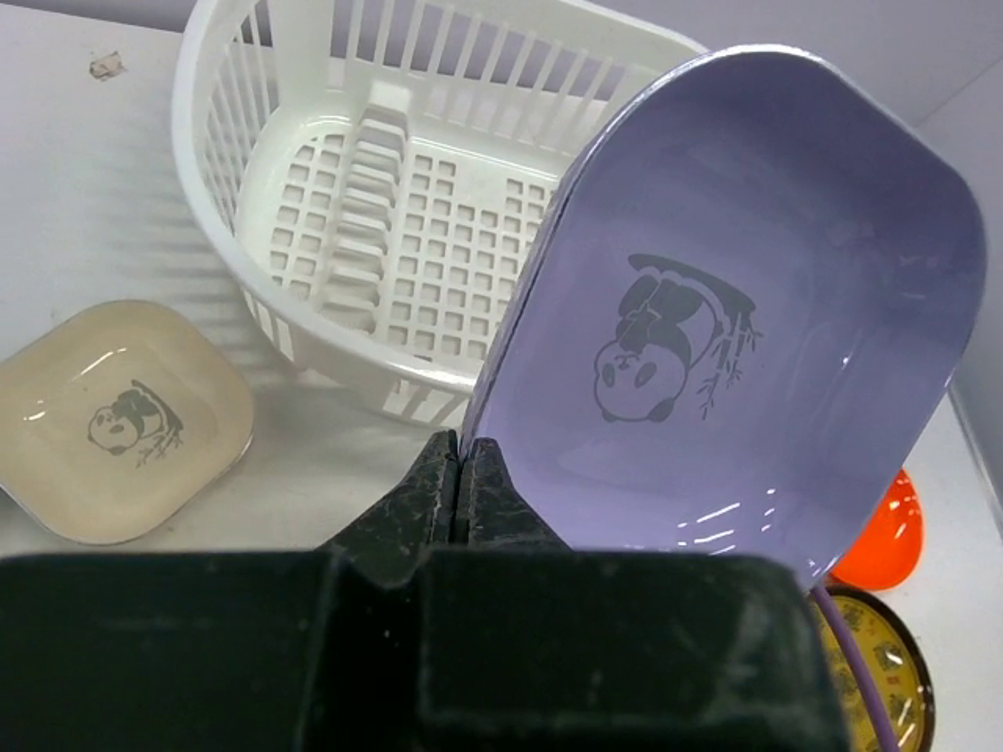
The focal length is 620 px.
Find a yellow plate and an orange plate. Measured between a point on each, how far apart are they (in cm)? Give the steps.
Yellow plate: pixel (123, 411), depth ≈ 41.9 cm
Orange plate: pixel (883, 556), depth ≈ 54.7 cm
Gap across the image ≈ 62.1 cm
Depth gap = 54.7 - 41.9 = 12.8 cm
Straight-line distance = √(gap across the image² + depth gap²) = √(62.1² + 12.8²) = 63.4 cm
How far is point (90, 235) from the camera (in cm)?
45.5
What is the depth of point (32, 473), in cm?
39.2
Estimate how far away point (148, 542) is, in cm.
39.8
